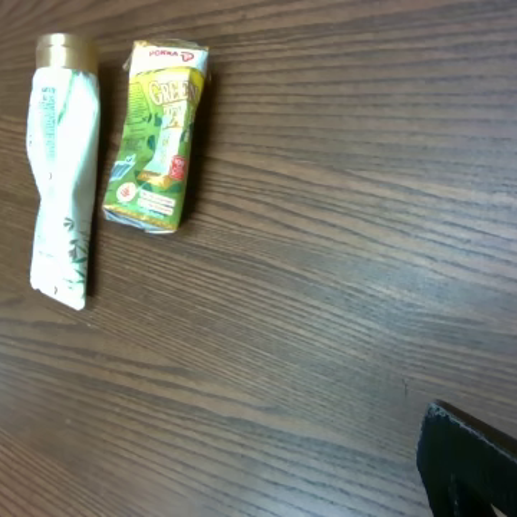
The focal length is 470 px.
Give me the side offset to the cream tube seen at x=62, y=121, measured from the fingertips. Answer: 10.1 cm left
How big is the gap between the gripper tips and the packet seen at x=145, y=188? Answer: Approx. 24.4 cm
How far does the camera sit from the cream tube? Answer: Approx. 35.7 cm
